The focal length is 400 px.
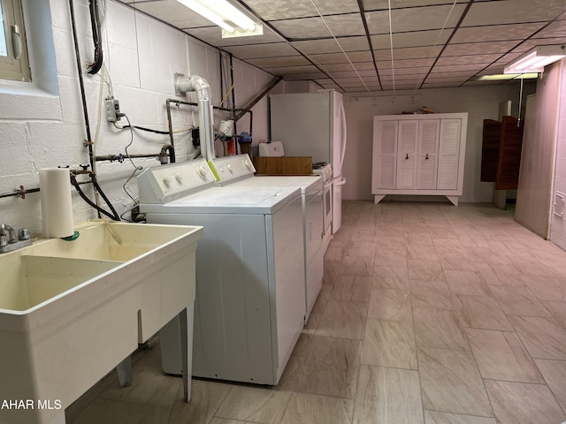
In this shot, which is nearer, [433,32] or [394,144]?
[433,32]

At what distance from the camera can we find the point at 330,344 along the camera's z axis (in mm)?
2441

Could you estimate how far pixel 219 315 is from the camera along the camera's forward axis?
6.63 feet

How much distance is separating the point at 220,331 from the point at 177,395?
38 centimetres

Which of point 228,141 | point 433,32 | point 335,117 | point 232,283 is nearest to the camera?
point 232,283

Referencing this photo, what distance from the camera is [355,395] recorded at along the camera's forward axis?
196 cm

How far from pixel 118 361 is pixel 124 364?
91 centimetres

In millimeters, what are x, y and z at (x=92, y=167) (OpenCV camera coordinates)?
(-933, -219, 1963)

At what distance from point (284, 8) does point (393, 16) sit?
0.72m

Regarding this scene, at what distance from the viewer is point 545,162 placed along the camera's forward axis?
4660 mm

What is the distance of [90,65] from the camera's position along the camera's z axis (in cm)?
191

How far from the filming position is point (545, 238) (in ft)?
15.1

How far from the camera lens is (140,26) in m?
2.32

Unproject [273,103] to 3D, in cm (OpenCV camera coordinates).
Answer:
(-11, -128, 475)

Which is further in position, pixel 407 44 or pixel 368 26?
pixel 407 44

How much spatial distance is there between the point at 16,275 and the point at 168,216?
2.32 ft

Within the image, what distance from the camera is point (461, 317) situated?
9.02 feet

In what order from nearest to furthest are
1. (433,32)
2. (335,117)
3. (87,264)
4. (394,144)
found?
(87,264), (433,32), (335,117), (394,144)

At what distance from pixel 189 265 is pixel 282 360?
0.79 metres

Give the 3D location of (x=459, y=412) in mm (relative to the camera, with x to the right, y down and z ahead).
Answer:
(797, 909, 1812)

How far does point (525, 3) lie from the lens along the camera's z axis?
2.37 metres

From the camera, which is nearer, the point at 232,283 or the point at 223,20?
the point at 232,283

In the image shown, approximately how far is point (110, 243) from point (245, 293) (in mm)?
676
